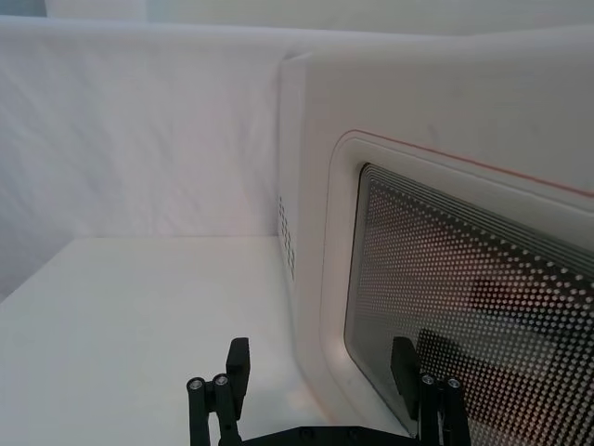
3D dist the spot at pixel (83, 274) to the spot at pixel (192, 74) ... 0.289 m
distance camera to the spot at pixel (83, 274) ... 0.451 m
the spot at pixel (135, 249) depth ... 0.520 m
farther from lens, the spot at pixel (151, 284) or the spot at pixel (459, 252) ... The spot at pixel (151, 284)
nearest to cam (the spot at pixel (251, 219)|the spot at pixel (192, 74)) ... The spot at pixel (192, 74)
the spot at pixel (106, 299) z-depth ... 0.409 m
true distance the spot at pixel (106, 299) to the spot at pixel (151, 284) ... 0.051 m
